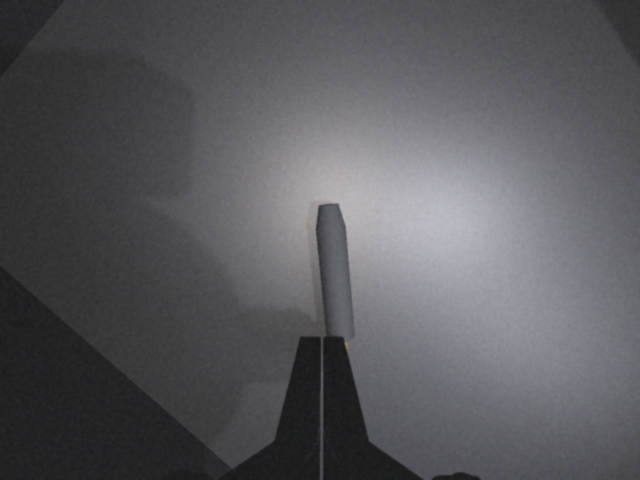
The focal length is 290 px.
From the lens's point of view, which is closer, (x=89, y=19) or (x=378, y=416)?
(x=89, y=19)

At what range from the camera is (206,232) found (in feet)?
0.301

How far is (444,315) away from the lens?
9.6 cm

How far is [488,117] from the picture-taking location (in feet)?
0.281

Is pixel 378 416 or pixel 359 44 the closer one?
pixel 359 44

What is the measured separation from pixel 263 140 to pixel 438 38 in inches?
2.24

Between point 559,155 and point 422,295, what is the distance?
0.191 feet

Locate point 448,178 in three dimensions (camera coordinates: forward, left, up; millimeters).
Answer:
(89, -39, 19)

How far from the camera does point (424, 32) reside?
3.22 inches

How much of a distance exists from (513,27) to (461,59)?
0.053 feet

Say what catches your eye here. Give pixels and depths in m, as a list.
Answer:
- plug [334, 272]: 0.085 m
- bin [225, 186]: 0.089 m

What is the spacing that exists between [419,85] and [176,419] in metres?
0.135

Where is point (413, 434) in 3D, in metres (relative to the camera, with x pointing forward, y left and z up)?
(0.104, -0.033, -0.069)

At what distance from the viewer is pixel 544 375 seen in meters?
0.100

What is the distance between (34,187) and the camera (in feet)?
0.293

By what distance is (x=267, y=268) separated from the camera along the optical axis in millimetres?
94

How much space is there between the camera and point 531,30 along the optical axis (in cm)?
8.2
